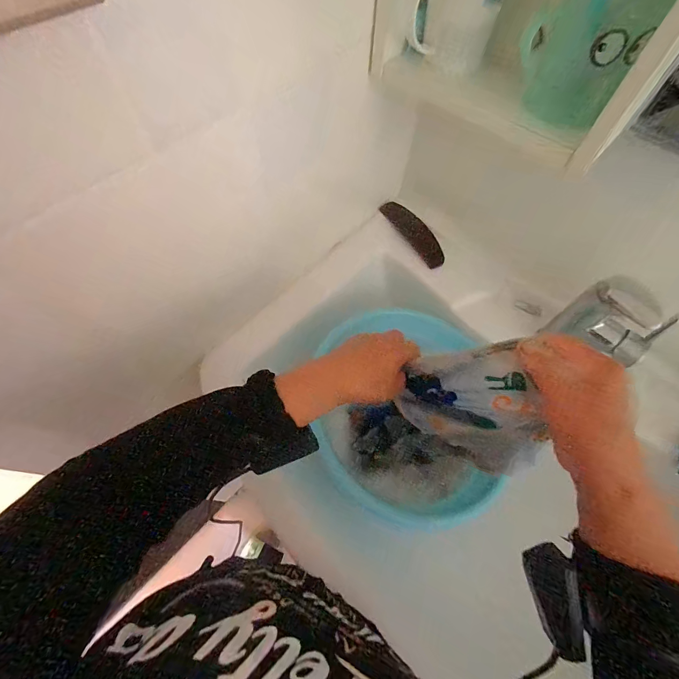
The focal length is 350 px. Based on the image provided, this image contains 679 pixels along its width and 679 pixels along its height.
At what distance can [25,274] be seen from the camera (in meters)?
0.28

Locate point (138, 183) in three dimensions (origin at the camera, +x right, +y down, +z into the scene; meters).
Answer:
(-0.179, -0.139, 0.310)

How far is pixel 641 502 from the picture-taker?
0.830 ft

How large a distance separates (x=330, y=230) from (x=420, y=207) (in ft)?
0.54

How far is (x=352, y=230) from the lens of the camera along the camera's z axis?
2.030 feet

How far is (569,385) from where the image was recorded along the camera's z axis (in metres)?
0.28

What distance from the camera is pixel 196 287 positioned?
45.3 cm

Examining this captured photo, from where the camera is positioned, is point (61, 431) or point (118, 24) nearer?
point (118, 24)

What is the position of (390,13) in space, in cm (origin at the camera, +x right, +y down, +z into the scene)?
(5.4, -34.6, 36.9)

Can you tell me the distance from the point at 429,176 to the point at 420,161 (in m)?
0.03

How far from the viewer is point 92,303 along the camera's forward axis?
0.34 meters

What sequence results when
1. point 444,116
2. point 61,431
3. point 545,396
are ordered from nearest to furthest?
point 545,396 < point 61,431 < point 444,116

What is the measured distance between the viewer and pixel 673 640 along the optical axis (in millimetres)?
243

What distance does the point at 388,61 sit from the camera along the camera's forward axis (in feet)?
1.34

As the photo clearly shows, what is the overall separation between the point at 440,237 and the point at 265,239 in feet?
1.01

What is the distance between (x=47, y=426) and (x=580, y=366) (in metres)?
0.51

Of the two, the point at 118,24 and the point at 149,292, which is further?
the point at 149,292

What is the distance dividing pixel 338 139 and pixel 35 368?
1.440 ft

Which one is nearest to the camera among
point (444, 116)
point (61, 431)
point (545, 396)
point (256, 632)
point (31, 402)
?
point (256, 632)

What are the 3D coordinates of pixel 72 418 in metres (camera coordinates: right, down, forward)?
(-0.296, 0.087, 0.385)

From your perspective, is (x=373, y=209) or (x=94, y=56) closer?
(x=94, y=56)

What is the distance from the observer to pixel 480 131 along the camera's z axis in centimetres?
53.9

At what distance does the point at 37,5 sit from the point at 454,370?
0.40 meters
